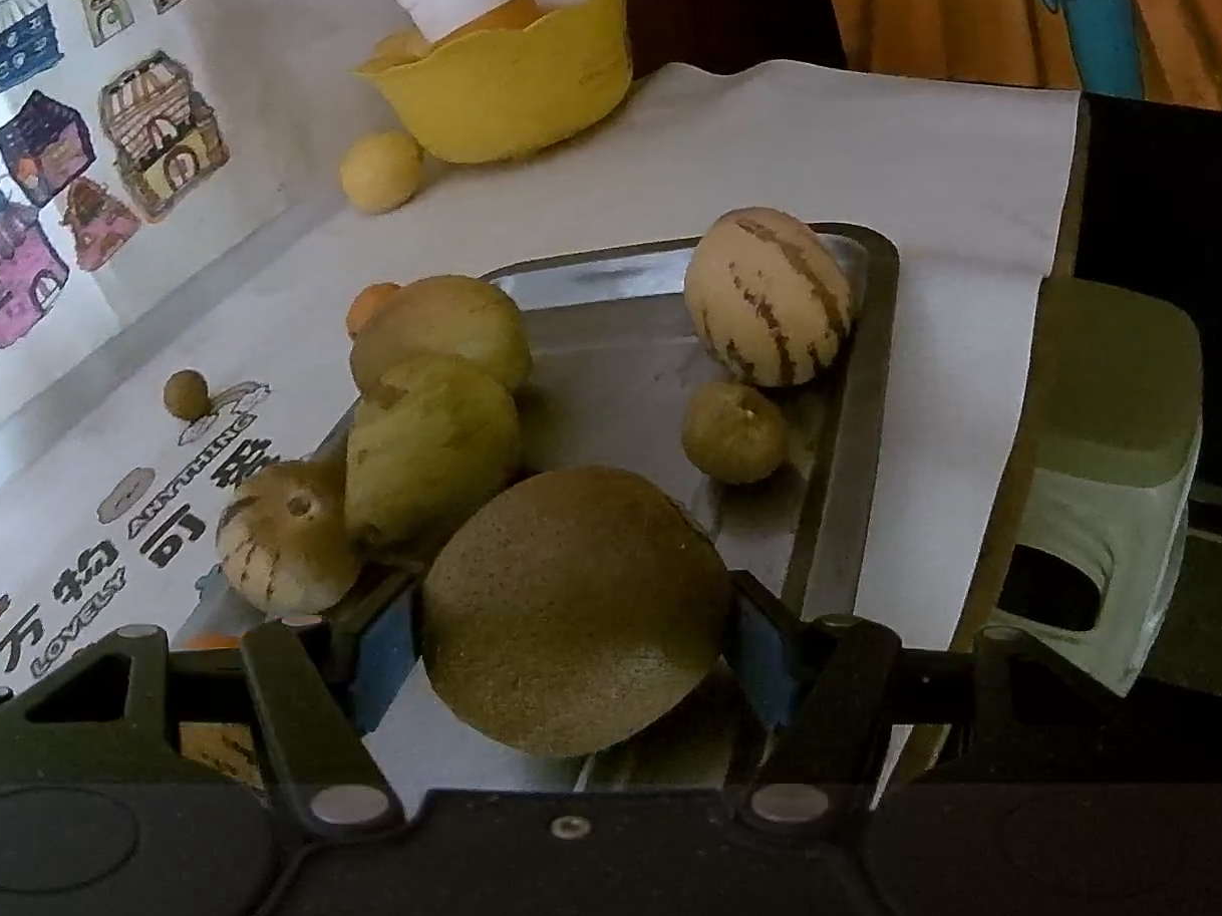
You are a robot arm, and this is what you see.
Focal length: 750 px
<question>Someone directly behind the camera, looking where it looks, wants to face the yellow fruit at pixel x=381, y=171. Should they turn right or left?</question>
<answer>left</answer>
<question>If a ripple spread out evenly in all directions from the camera, which object would it pass second, the yellow fruit at pixel x=381, y=171 or the tan fruit at pixel x=766, y=293?</question>
<answer>the yellow fruit</answer>
<question>Wiping the photo from its right edge toward its left edge, which gets reached sooner, the tan fruit at pixel x=766, y=293 or the yellow fruit at pixel x=381, y=171?</question>
<answer>the tan fruit</answer>
